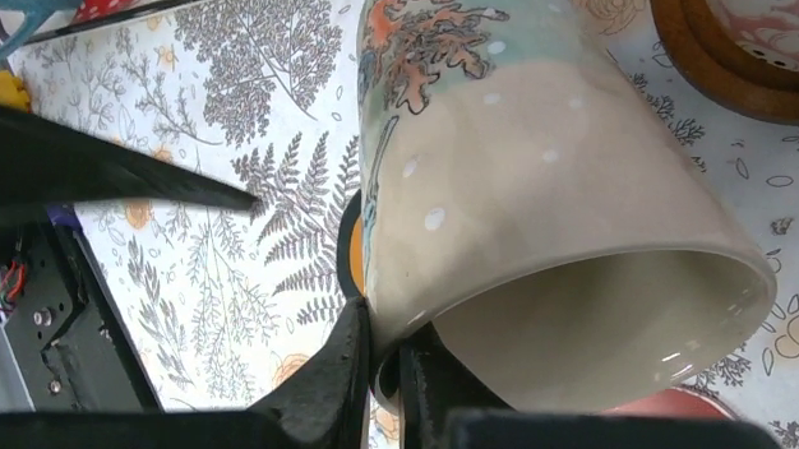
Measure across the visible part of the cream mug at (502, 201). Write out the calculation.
Real span ~ 7.7 cm
Opposite edges: (369, 304), (641, 96)
Apparent span = sqrt((641 - 369)**2 + (304 - 96)**2) = 342 px
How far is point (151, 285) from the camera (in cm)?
36.8
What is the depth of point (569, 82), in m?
0.12
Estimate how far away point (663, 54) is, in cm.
20.9
